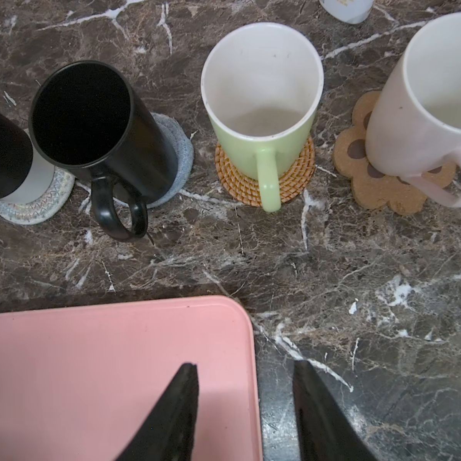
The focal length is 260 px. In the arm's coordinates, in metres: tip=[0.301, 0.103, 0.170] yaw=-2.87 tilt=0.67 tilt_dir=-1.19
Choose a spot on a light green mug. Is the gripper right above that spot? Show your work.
Light green mug: pixel (260, 99)
Going straight down, the gripper lands at: (261, 320)
Gap right in the picture: about 0.002 m
Gap up in the picture: about 0.187 m
Picture right, in the arm's axes = (cos(yaw), sin(yaw)) = (cos(-2.87), sin(-2.87)) = (-0.963, -0.268)
Picture up, in the arm's axes = (-sin(yaw), cos(yaw)) = (0.268, -0.963)
Move = gap right * picture right + gap up * picture up = 0.002 * (-0.963, -0.268) + 0.187 * (0.268, -0.963) = (0.048, -0.181) m
New position = tip + move = (0.301, 0.103) + (0.048, -0.181) = (0.349, -0.078) m
Distance to move = sqrt(0.048^2 + (-0.181)^2) = 0.187 m
Lined up (within 0.02 m)? 0.187 >= 0.02, so no
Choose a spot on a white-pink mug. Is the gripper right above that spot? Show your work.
White-pink mug: pixel (452, 92)
Going straight down, the gripper lands at: (261, 320)
Gap right in the picture: about 0.158 m
Gap up in the picture: about 0.175 m
Picture right, in the arm's axes = (cos(yaw), sin(yaw)) = (cos(-2.87), sin(-2.87)) = (-0.963, -0.268)
Picture up, in the arm's axes = (-sin(yaw), cos(yaw)) = (0.268, -0.963)
Move = gap right * picture right + gap up * picture up = 0.158 * (-0.963, -0.268) + 0.175 * (0.268, -0.963) = (-0.105, -0.211) m
New position = tip + move = (0.301, 0.103) + (-0.105, -0.211) = (0.196, -0.108) m
Distance to move = sqrt((-0.105)^2 + (-0.211)^2) = 0.236 m
Lined up (within 0.02 m)? 0.236 >= 0.02, so no
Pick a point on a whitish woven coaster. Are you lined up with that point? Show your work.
Whitish woven coaster: pixel (36, 204)
Going straight down, the gripper lands at: (261, 320)
Gap right in the picture: about -0.247 m
Gap up in the picture: about 0.111 m
Picture right, in the arm's axes = (cos(yaw), sin(yaw)) = (cos(-2.87), sin(-2.87)) = (-0.963, -0.268)
Picture up, in the arm's axes = (-sin(yaw), cos(yaw)) = (0.268, -0.963)
Move = gap right * picture right + gap up * picture up = -0.247 * (-0.963, -0.268) + 0.111 * (0.268, -0.963) = (0.268, -0.041) m
New position = tip + move = (0.301, 0.103) + (0.268, -0.041) = (0.569, 0.062) m
Distance to move = sqrt(0.268^2 + (-0.041)^2) = 0.271 m
Lined up (within 0.02 m)? 0.271 >= 0.02, so no
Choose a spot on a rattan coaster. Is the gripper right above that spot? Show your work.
Rattan coaster: pixel (297, 179)
Going straight down, the gripper lands at: (261, 320)
Gap right in the picture: about 0.038 m
Gap up in the picture: about 0.132 m
Picture right, in the arm's axes = (cos(yaw), sin(yaw)) = (cos(-2.87), sin(-2.87)) = (-0.963, -0.268)
Picture up, in the arm's axes = (-sin(yaw), cos(yaw)) = (0.268, -0.963)
Move = gap right * picture right + gap up * picture up = 0.038 * (-0.963, -0.268) + 0.132 * (0.268, -0.963) = (-0.001, -0.137) m
New position = tip + move = (0.301, 0.103) + (-0.001, -0.137) = (0.300, -0.034) m
Distance to move = sqrt((-0.001)^2 + (-0.137)^2) = 0.137 m
Lined up (within 0.02 m)? 0.137 >= 0.02, so no
